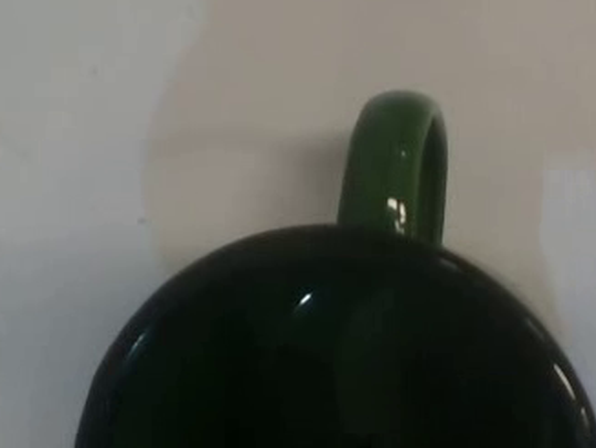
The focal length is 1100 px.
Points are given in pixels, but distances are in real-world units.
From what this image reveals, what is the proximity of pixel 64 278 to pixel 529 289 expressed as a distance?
0.354 ft

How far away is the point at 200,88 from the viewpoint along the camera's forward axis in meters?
0.254

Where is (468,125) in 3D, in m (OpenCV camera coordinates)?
(0.037, -0.022, 0.240)

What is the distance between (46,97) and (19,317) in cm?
5.2

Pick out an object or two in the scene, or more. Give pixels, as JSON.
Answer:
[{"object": "handle", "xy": [393, 160]}]

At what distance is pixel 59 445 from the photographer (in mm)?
266

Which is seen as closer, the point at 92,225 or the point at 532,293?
the point at 532,293

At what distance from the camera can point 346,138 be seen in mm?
247

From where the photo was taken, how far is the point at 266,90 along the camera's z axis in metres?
0.251

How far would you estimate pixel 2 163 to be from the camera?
0.873 ft

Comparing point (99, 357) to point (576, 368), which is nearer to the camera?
point (576, 368)

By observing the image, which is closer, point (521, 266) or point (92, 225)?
point (521, 266)

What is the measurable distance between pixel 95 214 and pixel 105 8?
0.047 meters

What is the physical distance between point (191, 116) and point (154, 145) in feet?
0.036

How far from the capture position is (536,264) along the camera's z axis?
23.8 cm

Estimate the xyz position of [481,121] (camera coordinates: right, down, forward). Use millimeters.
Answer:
(40, -22, 239)

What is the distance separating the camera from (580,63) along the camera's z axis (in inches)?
9.22

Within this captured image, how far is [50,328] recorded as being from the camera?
0.265 m
